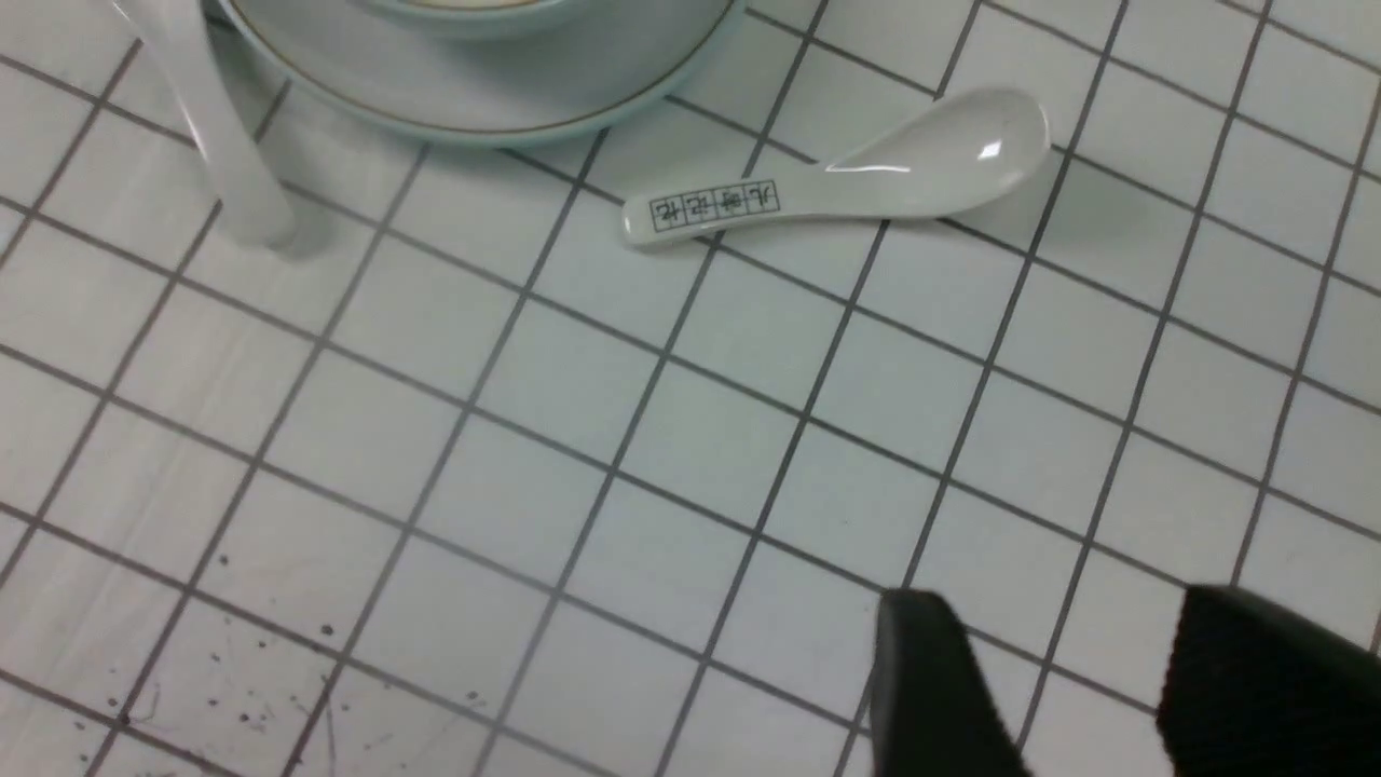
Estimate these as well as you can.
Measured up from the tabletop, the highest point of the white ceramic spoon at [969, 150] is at 2.8 cm.
